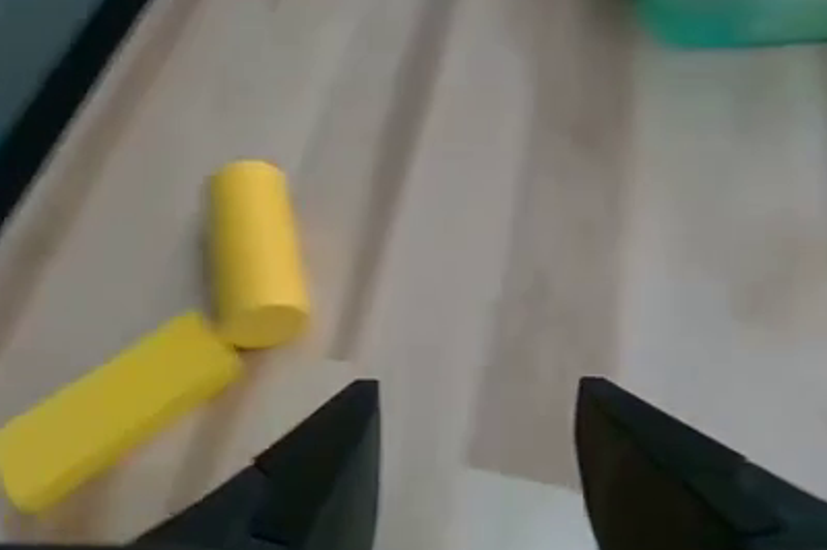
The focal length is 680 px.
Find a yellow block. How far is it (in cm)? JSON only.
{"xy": [77, 433], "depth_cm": 19.8}
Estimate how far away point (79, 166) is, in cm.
26.6
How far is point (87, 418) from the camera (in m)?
0.20
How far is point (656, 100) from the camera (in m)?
0.30
